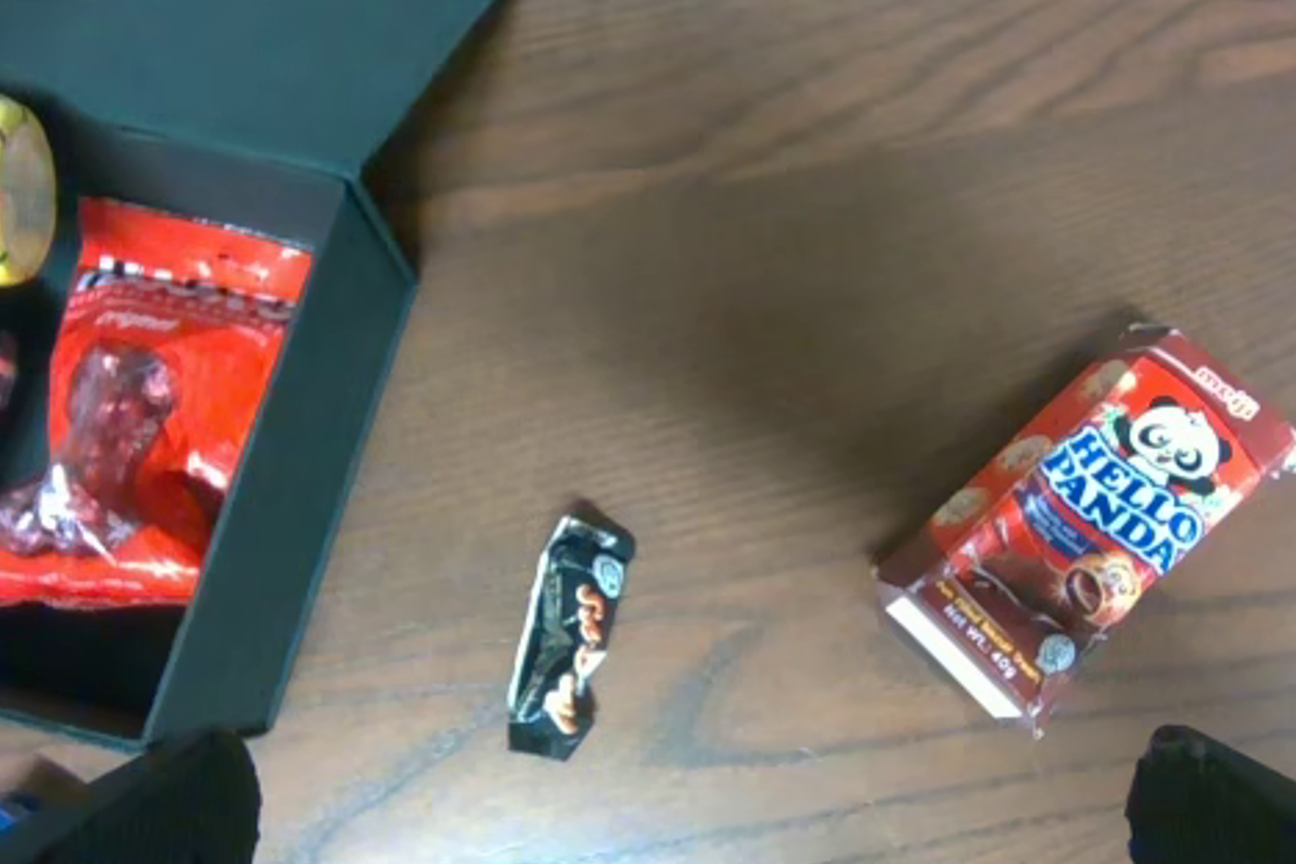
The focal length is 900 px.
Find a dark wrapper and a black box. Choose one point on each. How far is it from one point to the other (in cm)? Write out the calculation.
Dark wrapper: pixel (577, 594), depth ≈ 31.3 cm
Black box: pixel (220, 90), depth ≈ 29.0 cm
Difference across the image ≈ 20.2 cm
Depth difference = 31.3 - 29.0 = 2.3 cm
Straight-line distance = sqrt(difference across the image^2 + depth difference^2) = sqrt(20.2^2 + 2.3^2) = 20.3 cm
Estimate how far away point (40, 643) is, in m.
0.320
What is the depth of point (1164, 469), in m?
0.306
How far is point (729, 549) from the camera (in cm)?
34.1
